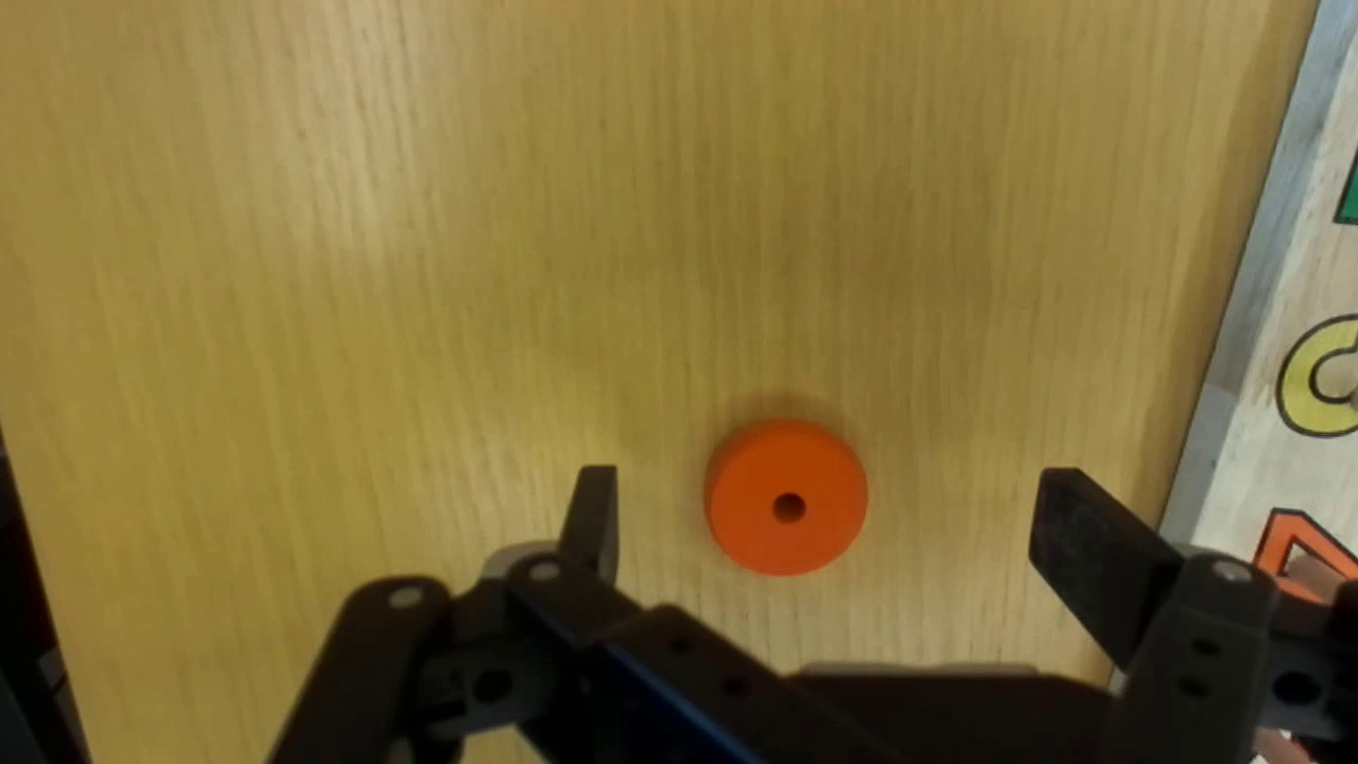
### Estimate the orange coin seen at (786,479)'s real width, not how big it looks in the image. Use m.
0.036 m.

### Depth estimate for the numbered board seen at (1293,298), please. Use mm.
161 mm.

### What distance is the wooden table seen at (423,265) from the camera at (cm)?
16.9 cm.

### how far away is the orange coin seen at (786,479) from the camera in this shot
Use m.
0.173 m.

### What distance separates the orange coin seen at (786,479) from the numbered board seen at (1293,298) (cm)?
11.1 cm.

